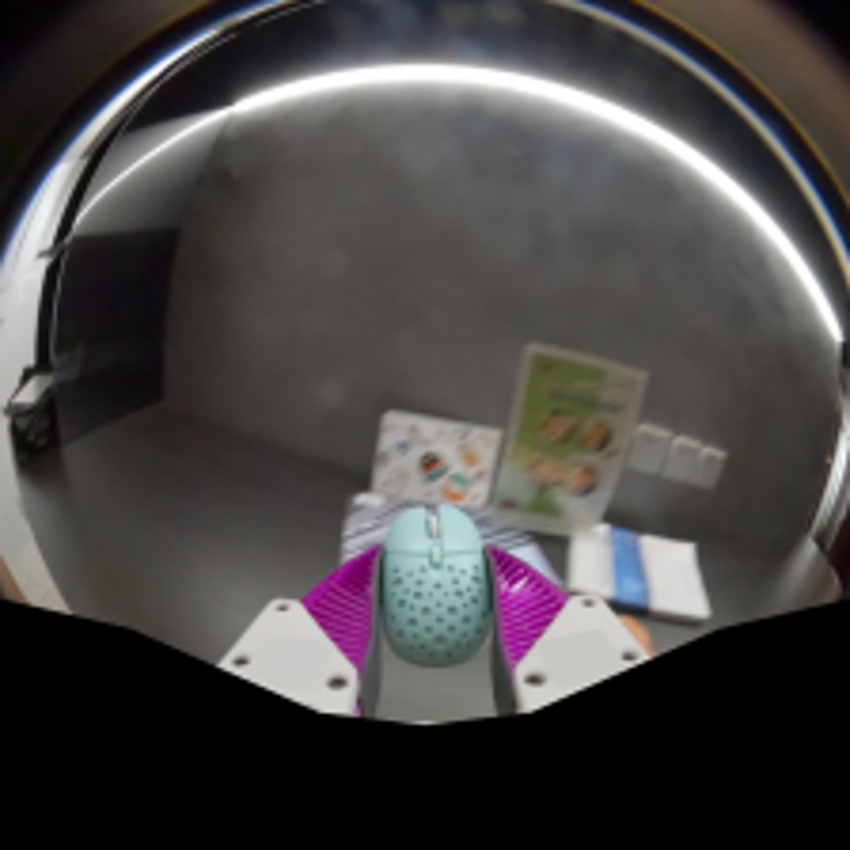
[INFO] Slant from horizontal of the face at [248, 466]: 0°
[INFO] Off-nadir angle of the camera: 72°
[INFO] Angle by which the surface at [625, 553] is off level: 1°
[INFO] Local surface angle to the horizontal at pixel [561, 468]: 90°
